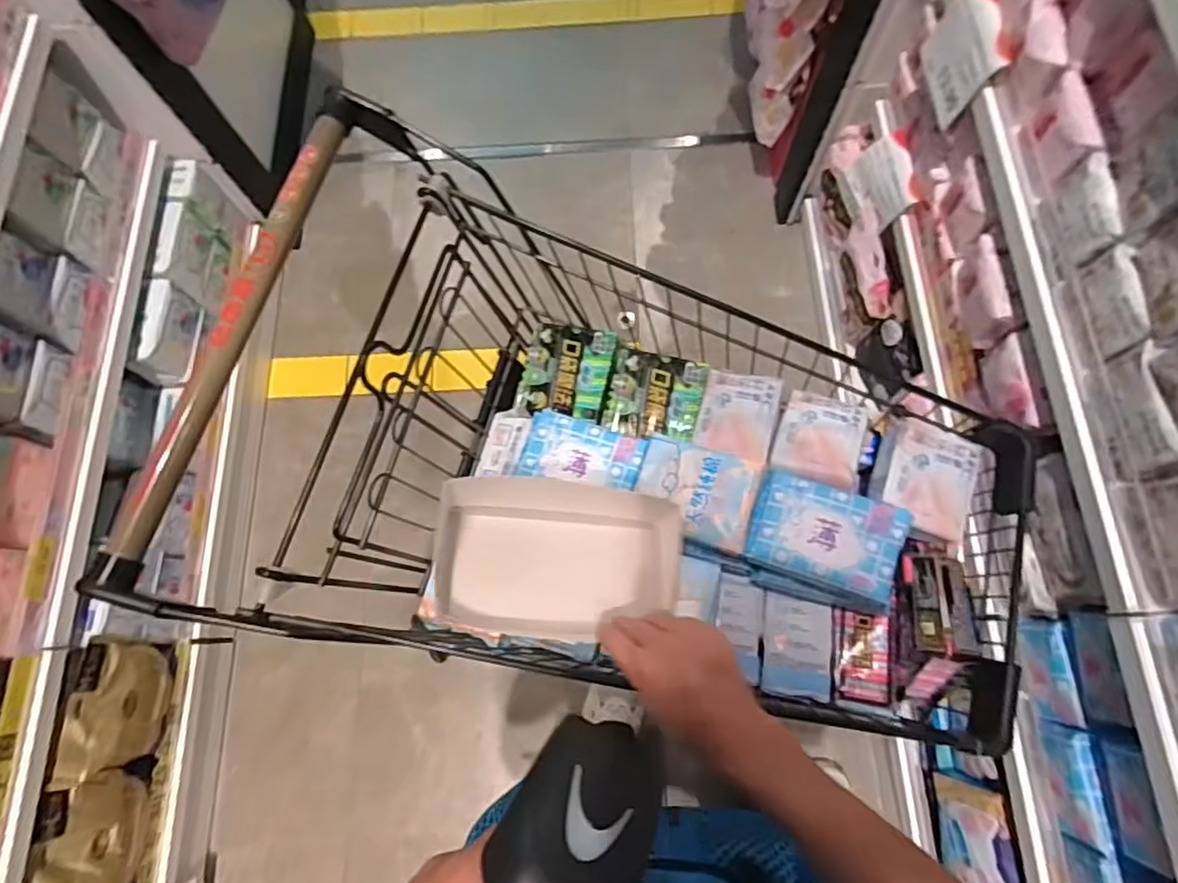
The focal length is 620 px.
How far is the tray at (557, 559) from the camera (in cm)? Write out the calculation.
Opposite edges: (433, 548), (679, 572)
Real size: about 21.5 cm
Size in pixels = sqrt((679 - 433)^2 + (572 - 548)^2) = 247 px
Distance = focal length * real size / size in pixels = 620 * 21.5 / 247 = 54.0 cm
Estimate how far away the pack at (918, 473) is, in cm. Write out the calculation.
Opposite edges: (876, 460), (973, 499)
Real size: about 11.1 cm
Size in pixels = sqrt((973 - 876)^2 + (499 - 460)^2) = 105 px
Distance = focal length * real size / size in pixels = 620 * 11.1 / 105 = 65.5 cm
